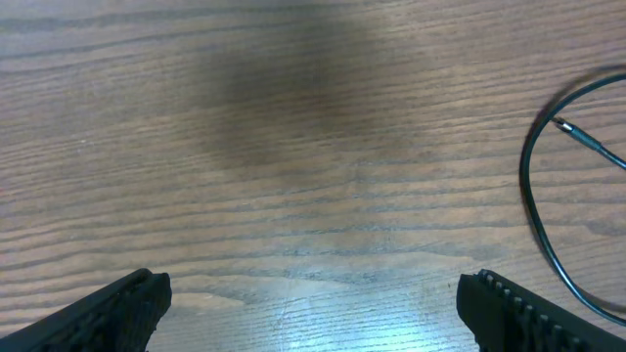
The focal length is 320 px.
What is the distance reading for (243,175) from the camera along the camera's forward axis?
0.226m

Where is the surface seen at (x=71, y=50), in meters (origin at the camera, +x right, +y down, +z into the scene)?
(-0.183, -0.095, 0.236)

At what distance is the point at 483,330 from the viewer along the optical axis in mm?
84

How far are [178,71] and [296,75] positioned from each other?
8.7 centimetres

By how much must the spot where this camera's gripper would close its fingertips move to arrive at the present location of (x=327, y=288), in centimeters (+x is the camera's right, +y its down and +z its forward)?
(0.9, 4.4, 12.4)

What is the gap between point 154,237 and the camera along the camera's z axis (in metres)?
0.226

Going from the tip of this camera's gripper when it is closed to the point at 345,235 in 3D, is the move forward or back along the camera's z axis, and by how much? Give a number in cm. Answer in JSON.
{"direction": "forward", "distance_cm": 12.6}

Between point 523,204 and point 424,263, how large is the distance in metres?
0.080

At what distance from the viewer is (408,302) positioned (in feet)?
0.712

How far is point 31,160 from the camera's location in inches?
9.16

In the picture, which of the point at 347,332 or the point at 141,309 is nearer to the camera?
the point at 141,309

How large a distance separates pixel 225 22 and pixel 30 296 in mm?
244

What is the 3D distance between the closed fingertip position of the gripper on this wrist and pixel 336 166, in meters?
0.136

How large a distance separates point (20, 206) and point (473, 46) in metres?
0.349

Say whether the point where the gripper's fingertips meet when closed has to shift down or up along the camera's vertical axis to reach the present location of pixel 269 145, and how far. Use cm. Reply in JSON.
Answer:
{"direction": "up", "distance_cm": 5.6}

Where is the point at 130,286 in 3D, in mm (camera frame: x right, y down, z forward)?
(-47, 28, 80)

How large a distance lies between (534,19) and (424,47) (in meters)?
0.081

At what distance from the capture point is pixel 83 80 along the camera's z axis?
0.769ft

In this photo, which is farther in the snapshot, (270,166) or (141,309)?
(270,166)

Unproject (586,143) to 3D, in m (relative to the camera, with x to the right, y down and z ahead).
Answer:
(0.187, -0.023, 0.217)

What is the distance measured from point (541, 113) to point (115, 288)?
26.1 centimetres

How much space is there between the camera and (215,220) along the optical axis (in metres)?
0.225

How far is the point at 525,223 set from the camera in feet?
0.711

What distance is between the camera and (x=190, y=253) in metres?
0.224

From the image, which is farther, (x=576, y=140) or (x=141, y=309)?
(x=576, y=140)
